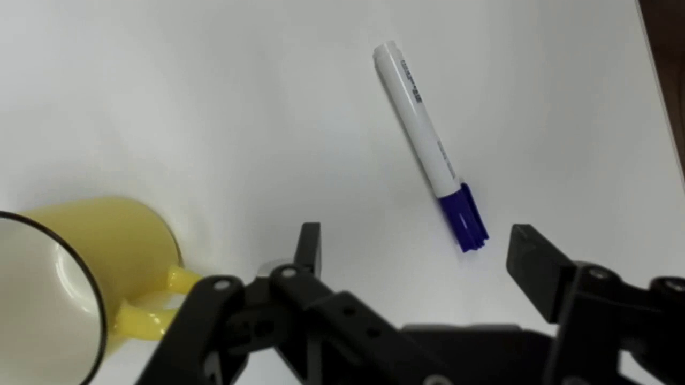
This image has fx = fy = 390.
Q1. From the middle of the image, which direction, left or right, should a sideways sweep go so that it meets the blue cap near [457, 203] on its way to the border?
Options: left | right
A1. right

Q2. On a mirror-reversed display of this view, which side of the cup would the blue cap near [457, 203] show up on, right or left?
Options: left | right
A2. left

Q3. To put the cup dead centre, is aiming the camera a bit more to the right the correct fix?
Options: no | yes
A3. no

